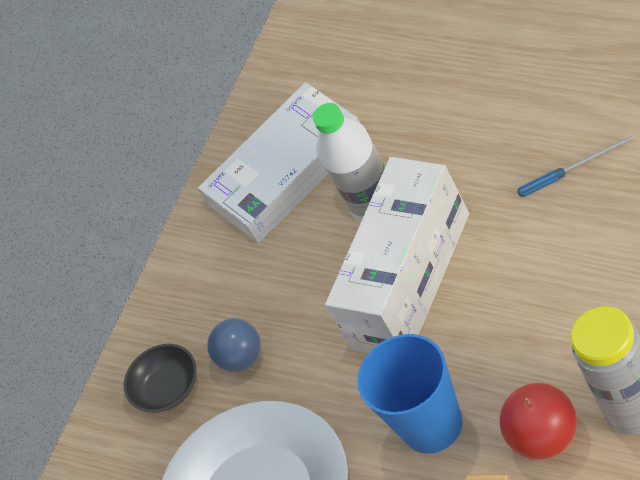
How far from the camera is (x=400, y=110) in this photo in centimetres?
266.2

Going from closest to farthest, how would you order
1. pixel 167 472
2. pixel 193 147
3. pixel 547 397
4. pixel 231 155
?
pixel 547 397, pixel 167 472, pixel 231 155, pixel 193 147

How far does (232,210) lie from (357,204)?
14.6cm

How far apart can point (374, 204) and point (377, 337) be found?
139 mm

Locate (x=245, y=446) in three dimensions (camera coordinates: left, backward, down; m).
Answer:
(0.077, -2.478, 0.213)

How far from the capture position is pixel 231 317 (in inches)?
101.63

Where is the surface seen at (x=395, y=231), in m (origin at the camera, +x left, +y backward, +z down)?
(-0.077, -2.454, -0.009)

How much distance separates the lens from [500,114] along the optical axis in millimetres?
2613

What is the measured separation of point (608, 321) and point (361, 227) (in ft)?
1.09

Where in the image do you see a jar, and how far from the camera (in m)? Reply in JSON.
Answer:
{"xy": [610, 365], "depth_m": 2.236}

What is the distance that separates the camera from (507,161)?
8.446 ft

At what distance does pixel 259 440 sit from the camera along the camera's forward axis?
2475 millimetres

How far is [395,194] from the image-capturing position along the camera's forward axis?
248.0 cm

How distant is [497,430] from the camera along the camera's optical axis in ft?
7.86

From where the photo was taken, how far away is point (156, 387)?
2558mm

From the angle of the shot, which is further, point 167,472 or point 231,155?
point 231,155

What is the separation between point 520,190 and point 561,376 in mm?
230

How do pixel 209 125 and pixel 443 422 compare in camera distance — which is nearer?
pixel 443 422
